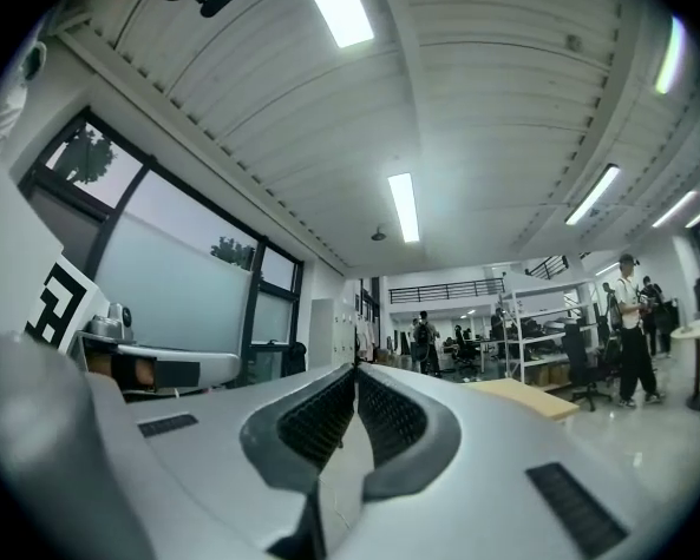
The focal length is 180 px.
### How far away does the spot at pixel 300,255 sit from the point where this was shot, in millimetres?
~2889 millimetres

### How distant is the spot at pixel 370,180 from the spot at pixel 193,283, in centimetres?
~212.2 centimetres

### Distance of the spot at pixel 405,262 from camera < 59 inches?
nope

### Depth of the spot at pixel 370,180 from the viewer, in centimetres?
~176.9 centimetres

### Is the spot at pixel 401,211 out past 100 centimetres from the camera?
yep

